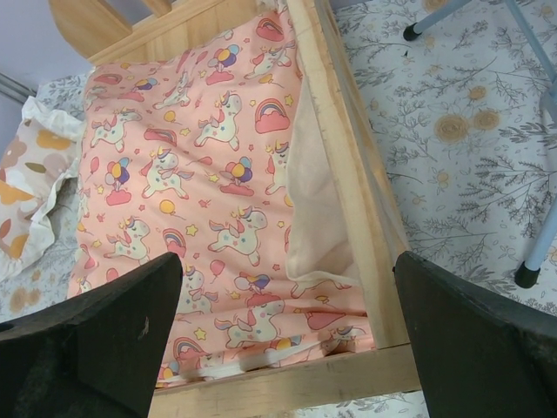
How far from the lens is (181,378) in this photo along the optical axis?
0.35 meters

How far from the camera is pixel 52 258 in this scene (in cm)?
68.6

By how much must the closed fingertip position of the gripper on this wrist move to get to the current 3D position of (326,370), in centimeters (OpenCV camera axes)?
(1.6, 4.7, 0.6)

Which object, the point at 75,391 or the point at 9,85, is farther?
the point at 9,85

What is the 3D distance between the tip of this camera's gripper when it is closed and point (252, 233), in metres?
0.19

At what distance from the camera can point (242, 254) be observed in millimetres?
345

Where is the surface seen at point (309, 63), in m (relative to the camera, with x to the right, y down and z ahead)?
(0.017, -0.079, 0.204)

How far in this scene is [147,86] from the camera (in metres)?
0.44

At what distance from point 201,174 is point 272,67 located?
0.401 feet

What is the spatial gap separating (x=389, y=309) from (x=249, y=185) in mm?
231

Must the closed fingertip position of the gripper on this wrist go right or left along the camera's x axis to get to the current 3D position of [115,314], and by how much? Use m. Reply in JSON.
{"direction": "left", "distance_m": 0.045}

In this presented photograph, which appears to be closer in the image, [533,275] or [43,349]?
[43,349]

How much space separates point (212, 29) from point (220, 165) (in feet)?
0.91

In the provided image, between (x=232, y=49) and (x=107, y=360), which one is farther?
(x=232, y=49)

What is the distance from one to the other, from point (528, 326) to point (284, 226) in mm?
261

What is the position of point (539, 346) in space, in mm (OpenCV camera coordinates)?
(44, 23, 62)

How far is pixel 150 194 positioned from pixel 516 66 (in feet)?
1.50

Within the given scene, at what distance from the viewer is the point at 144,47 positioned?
1.947 feet

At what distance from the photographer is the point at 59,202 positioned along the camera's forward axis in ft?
2.35

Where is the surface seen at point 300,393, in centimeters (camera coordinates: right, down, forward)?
(0.9, 7.8, 15.7)

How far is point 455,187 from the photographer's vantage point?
442 millimetres

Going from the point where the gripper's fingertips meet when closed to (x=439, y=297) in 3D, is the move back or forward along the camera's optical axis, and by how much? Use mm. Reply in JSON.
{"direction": "back", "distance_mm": 45}

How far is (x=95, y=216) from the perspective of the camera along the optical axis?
398mm

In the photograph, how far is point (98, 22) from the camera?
551 millimetres

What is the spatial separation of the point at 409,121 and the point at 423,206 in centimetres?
11.9

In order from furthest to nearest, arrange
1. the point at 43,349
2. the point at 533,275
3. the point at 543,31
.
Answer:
the point at 543,31
the point at 533,275
the point at 43,349

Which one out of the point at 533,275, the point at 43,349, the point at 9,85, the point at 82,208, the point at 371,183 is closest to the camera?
the point at 43,349
